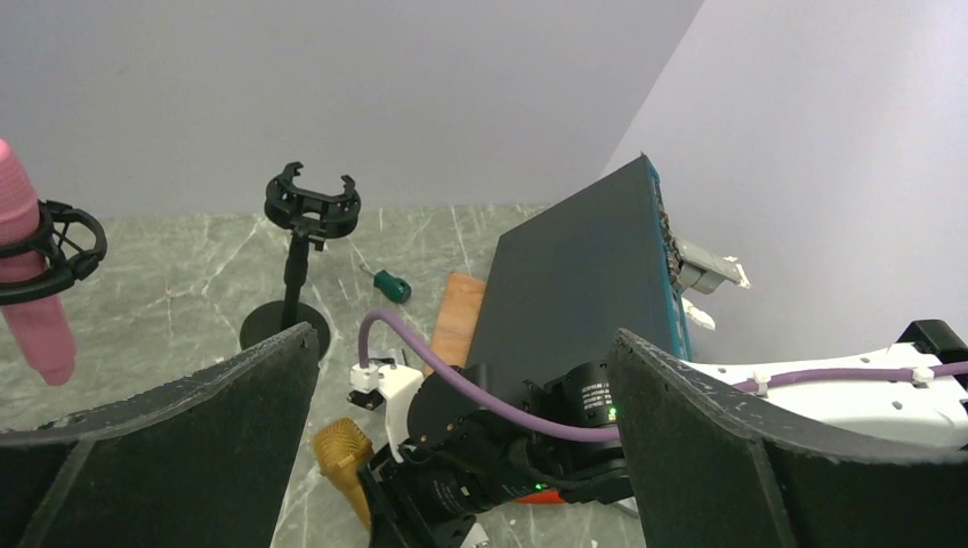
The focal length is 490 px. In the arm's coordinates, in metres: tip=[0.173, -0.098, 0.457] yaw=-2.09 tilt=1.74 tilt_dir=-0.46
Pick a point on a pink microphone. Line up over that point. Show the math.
Pink microphone: pixel (34, 319)
Spot straight below the gripper: below the image
Error right in the image: about -0.253 m
Error up in the image: about 0.142 m
Image right, in the arm's axes = (cos(yaw), sin(yaw)) = (cos(-2.09), sin(-2.09)) = (-0.496, -0.868)
Image up, in the arm's axes = (-sin(yaw), cos(yaw)) = (0.868, -0.496)
Move = error right * image right + error up * image up = -0.253 * (-0.496, -0.868) + 0.142 * (0.868, -0.496) = (0.249, 0.149) m
Goal = tip + move = (0.173, -0.098) + (0.249, 0.149) = (0.422, 0.051) m
Length of the move = sqrt(0.249^2 + 0.149^2) = 0.290 m
Lined up before the move (within 0.02 m)? 0.290 >= 0.02, so no
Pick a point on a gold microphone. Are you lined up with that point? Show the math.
Gold microphone: pixel (340, 442)
Spot straight below the gripper: below the image
Error right in the image: about -0.018 m
Error up in the image: about 0.126 m
Image right, in the arm's axes = (cos(yaw), sin(yaw)) = (cos(-2.09), sin(-2.09)) = (-0.496, -0.868)
Image up, in the arm's axes = (-sin(yaw), cos(yaw)) = (0.868, -0.496)
Move = error right * image right + error up * image up = -0.018 * (-0.496, -0.868) + 0.126 * (0.868, -0.496) = (0.118, -0.047) m
Goal = tip + move = (0.173, -0.098) + (0.118, -0.047) = (0.291, -0.145) m
Length of the move = sqrt(0.118^2 + (-0.047)^2) = 0.127 m
Lined up (within 0.02 m)? 0.127 >= 0.02, so no
